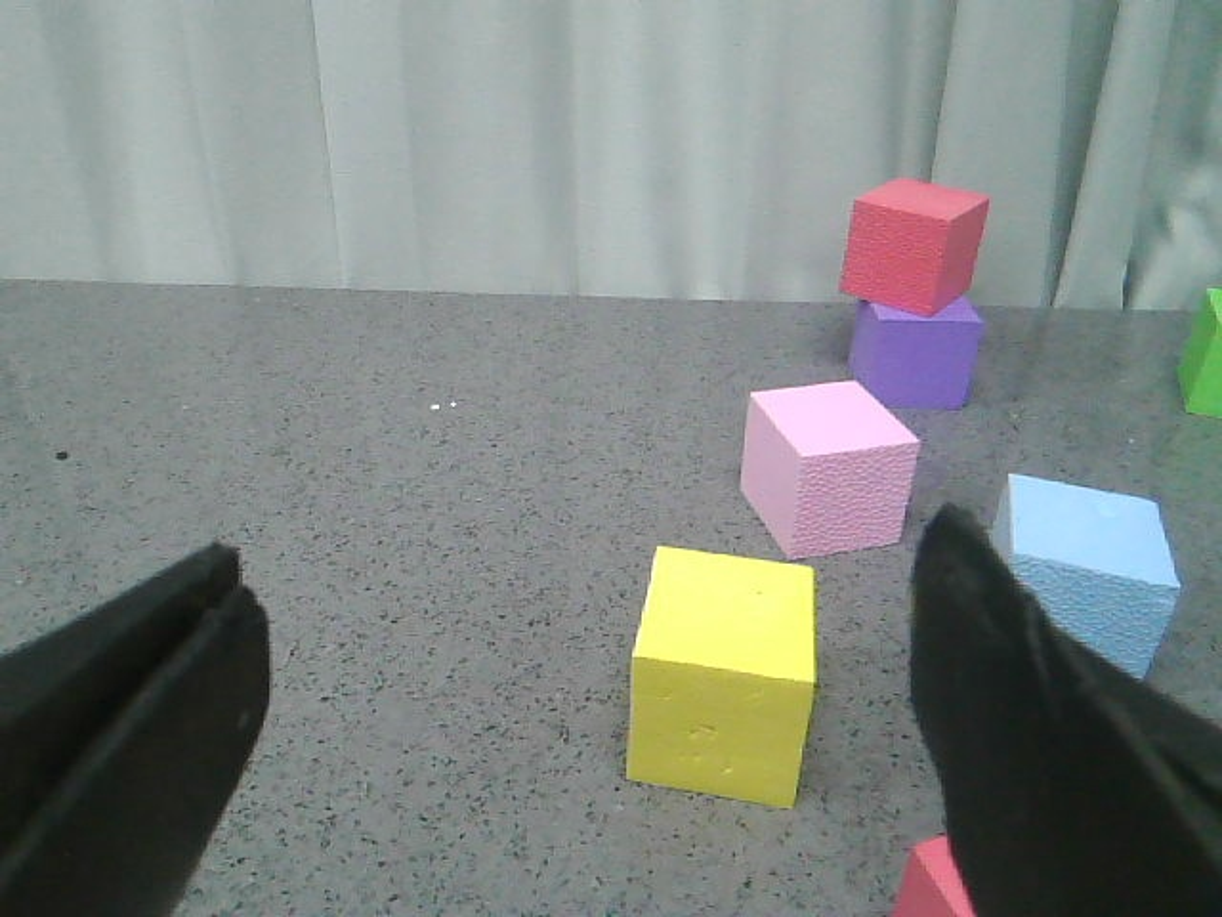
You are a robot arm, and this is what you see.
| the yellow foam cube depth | 0.312 m. |
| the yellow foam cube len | 0.084 m. |
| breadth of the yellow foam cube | 0.060 m. |
